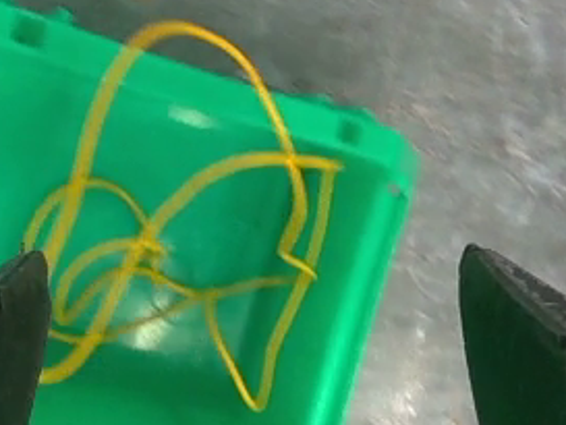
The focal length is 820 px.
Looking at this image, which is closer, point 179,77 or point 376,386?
point 179,77

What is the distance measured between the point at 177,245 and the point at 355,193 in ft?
0.215

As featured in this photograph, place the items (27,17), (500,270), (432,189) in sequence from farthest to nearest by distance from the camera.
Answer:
1. (432,189)
2. (27,17)
3. (500,270)

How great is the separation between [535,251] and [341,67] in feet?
0.403

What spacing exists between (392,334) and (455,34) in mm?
123

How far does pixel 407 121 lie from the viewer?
0.319 meters

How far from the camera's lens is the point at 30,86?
0.855 feet

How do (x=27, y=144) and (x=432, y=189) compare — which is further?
(x=432, y=189)

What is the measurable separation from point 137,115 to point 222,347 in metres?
0.090

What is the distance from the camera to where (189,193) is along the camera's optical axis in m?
0.284

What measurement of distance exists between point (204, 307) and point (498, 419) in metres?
0.178

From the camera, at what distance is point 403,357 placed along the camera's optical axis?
0.337m

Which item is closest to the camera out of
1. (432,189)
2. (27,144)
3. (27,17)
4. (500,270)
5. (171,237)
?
(500,270)

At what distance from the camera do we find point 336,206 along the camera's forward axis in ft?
0.934

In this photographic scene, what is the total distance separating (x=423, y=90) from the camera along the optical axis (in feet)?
1.049

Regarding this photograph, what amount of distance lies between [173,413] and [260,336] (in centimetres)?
4.1

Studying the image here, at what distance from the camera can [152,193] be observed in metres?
0.283

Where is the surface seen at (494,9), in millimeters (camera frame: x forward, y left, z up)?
(326, -85, 82)

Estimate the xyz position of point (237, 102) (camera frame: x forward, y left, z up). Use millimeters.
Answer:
(209, 12, 29)

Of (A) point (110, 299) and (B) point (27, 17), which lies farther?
(A) point (110, 299)

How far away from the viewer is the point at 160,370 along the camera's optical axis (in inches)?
11.59

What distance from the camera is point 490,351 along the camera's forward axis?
0.132 m

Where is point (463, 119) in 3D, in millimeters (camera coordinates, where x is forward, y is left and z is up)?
(329, -73, 38)
